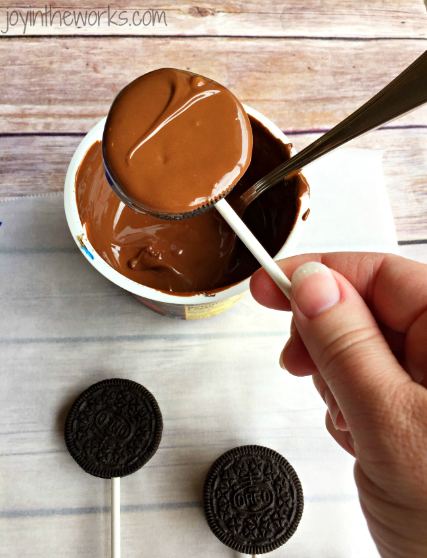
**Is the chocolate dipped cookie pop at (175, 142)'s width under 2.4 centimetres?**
Nope.

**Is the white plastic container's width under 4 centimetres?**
Nope.

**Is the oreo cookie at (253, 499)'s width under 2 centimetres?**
Nope.

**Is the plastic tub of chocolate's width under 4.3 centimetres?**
Nope.

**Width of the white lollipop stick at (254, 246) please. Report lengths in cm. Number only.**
0.4

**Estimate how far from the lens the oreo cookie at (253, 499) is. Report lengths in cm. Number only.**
24.7

